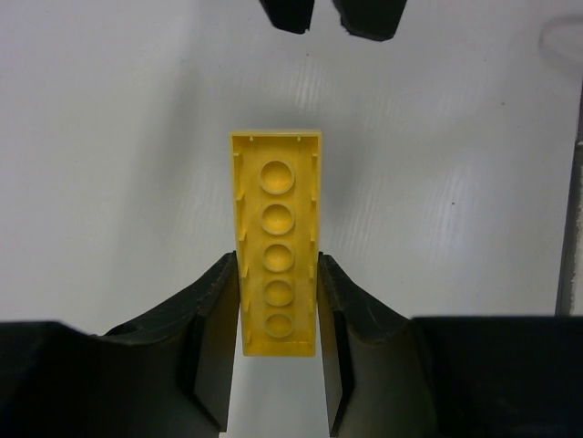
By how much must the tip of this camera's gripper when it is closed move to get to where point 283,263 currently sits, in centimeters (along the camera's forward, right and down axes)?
(-1.3, 0.2, -0.2)

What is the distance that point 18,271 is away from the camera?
0.945ft

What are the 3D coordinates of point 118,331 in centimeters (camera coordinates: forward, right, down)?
(7.3, -3.6, 2.3)

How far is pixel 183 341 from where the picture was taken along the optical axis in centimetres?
7.0

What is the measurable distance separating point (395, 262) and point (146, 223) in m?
0.21

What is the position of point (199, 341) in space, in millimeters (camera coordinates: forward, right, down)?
(81, -22, 28)

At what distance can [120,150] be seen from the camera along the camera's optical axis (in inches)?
11.76

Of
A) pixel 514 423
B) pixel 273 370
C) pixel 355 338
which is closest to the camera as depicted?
pixel 514 423

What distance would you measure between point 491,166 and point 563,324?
30.2 cm

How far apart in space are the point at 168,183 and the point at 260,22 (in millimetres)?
161

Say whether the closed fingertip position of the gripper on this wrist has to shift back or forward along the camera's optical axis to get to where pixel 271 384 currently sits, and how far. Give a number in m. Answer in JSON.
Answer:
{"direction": "forward", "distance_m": 0.129}

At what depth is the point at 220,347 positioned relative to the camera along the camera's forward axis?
105 mm

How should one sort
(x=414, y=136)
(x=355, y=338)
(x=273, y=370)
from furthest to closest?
(x=414, y=136), (x=273, y=370), (x=355, y=338)

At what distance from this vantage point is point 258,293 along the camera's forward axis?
0.459ft

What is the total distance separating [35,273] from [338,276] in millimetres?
286

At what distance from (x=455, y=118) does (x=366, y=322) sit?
0.28m

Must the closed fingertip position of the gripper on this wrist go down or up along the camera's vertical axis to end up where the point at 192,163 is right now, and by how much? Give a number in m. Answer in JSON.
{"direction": "up", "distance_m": 0.065}

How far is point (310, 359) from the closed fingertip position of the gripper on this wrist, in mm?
160

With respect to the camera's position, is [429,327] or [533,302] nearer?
[429,327]

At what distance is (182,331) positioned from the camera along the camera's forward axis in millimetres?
71

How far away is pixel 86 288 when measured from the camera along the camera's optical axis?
0.29 m

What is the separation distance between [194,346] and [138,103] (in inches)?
11.07

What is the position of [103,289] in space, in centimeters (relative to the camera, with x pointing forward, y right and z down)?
(28.6, -15.5, 5.7)

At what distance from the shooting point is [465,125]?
300mm

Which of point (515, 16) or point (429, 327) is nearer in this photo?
point (429, 327)

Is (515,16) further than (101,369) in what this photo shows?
Yes

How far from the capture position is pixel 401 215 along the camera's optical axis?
29.2cm
